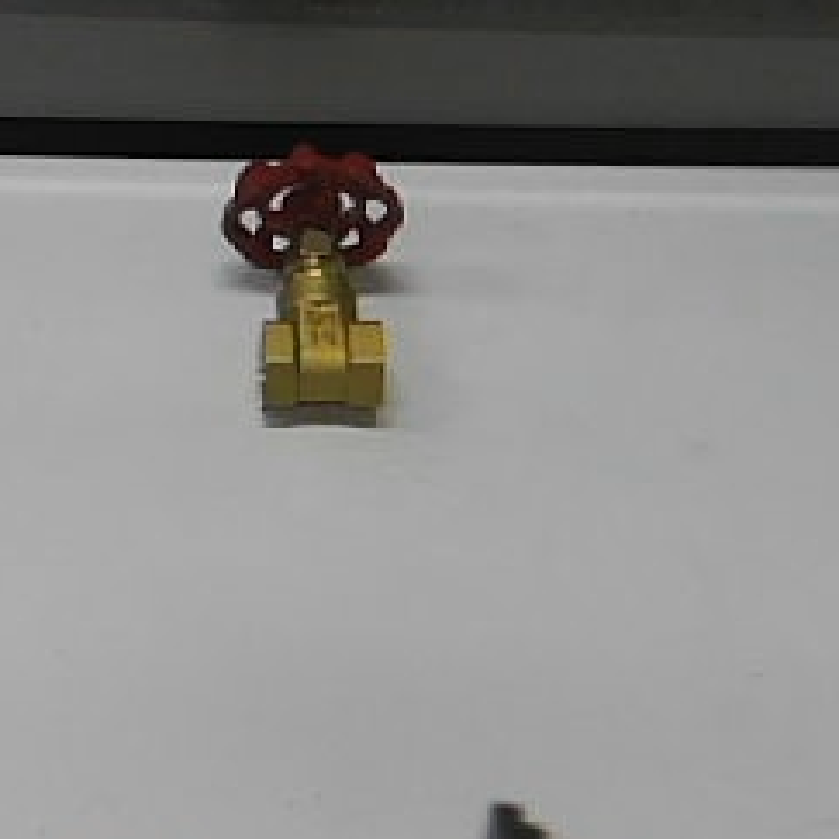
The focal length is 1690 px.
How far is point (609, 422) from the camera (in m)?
0.48
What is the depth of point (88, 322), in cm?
49.6
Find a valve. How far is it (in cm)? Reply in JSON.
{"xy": [309, 215], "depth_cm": 48.9}
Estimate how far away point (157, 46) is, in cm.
52.7
